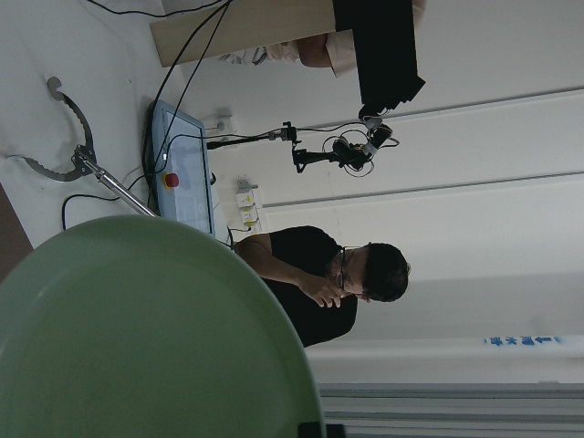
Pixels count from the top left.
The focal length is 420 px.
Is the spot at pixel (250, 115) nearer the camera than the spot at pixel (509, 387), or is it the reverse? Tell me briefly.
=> Looks like the spot at pixel (509, 387).
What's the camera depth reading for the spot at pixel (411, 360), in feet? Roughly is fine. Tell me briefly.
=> 8 feet, roughly.
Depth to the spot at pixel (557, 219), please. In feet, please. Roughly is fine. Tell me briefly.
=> I'd say 8 feet.
